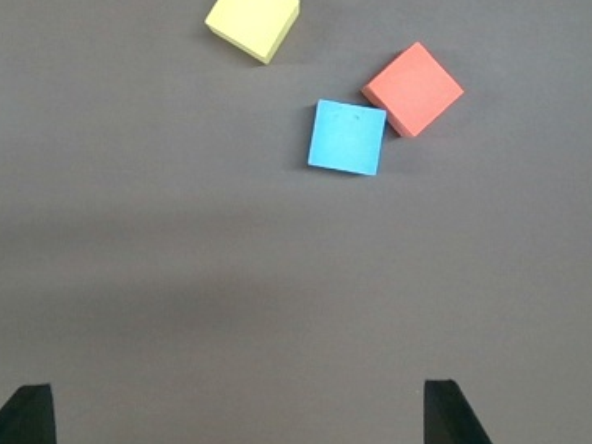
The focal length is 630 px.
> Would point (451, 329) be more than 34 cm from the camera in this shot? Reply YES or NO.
YES
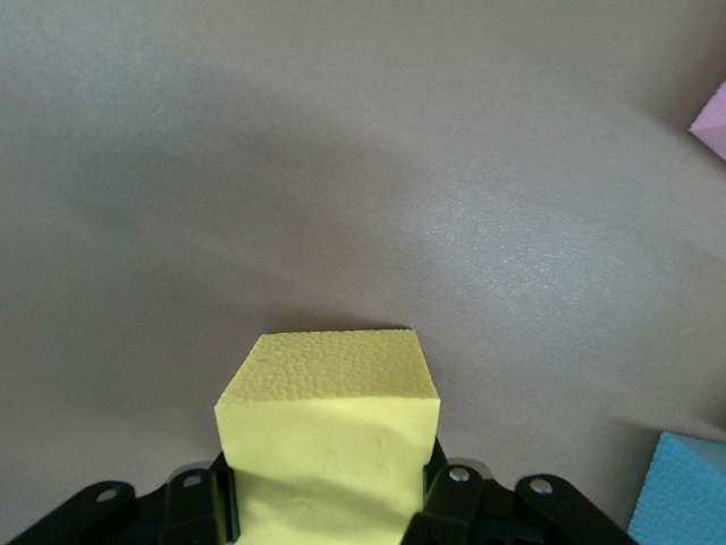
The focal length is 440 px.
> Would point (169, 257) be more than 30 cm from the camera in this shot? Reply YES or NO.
NO
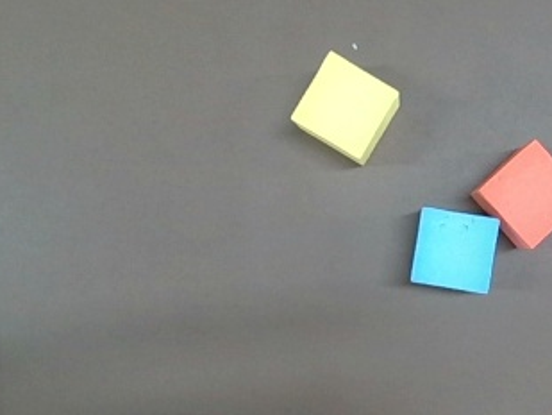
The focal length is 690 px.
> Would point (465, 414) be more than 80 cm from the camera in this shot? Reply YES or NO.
NO
